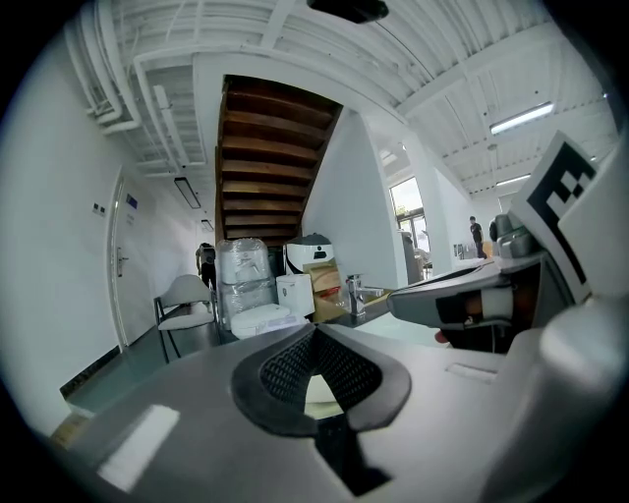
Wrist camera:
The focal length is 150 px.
### Checking: how far is the spot at x=409, y=327 from my camera right now?
Somewhere near 43 cm.

### What's the range from the camera to the spot at x=416, y=255?
The depth is 179 cm.

### Compute the depth of the spot at x=365, y=123 in camera coordinates.
It's roughly 127 cm from the lens.

### Camera-to-spot at x=319, y=116 range?
137 cm, roughly.

### Which of these is closer to the viewer: the spot at x=389, y=279 or the spot at x=425, y=293?
Going with the spot at x=425, y=293.

### Checking: how far is the spot at x=376, y=312 from my camera right now?
About 58 cm from the camera.

